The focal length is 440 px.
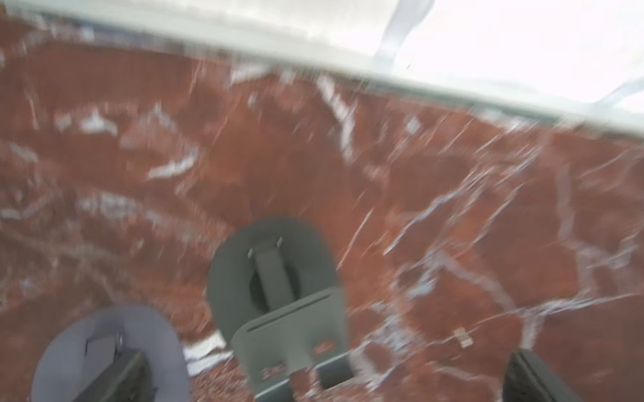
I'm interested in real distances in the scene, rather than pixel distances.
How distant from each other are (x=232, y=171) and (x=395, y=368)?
161 millimetres

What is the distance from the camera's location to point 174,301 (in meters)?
0.29

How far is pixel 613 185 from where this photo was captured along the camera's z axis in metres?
0.34

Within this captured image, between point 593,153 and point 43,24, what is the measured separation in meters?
0.43

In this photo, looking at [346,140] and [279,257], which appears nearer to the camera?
[279,257]

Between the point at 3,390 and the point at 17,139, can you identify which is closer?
the point at 3,390

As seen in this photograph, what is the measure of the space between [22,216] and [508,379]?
0.29 metres

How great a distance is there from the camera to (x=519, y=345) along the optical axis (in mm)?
310

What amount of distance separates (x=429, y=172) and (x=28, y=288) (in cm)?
26.8

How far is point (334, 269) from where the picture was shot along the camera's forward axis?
0.991 feet

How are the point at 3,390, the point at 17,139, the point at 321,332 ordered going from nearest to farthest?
the point at 321,332
the point at 3,390
the point at 17,139

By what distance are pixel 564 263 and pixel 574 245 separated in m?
0.02

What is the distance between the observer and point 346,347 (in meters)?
0.28

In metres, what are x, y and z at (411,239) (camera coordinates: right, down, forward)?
(0.063, 0.023, 0.312)

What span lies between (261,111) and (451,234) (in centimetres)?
15.9

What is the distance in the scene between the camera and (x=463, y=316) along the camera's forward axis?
30.8 centimetres

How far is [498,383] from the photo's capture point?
0.996 feet

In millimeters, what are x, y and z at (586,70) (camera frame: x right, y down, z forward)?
(218, -101, 343)

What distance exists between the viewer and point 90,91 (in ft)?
0.98

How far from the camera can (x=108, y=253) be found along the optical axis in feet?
0.94

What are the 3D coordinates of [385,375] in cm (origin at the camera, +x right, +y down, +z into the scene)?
(4.0, 10.0, 29.5)

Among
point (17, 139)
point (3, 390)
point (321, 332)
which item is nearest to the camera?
point (321, 332)
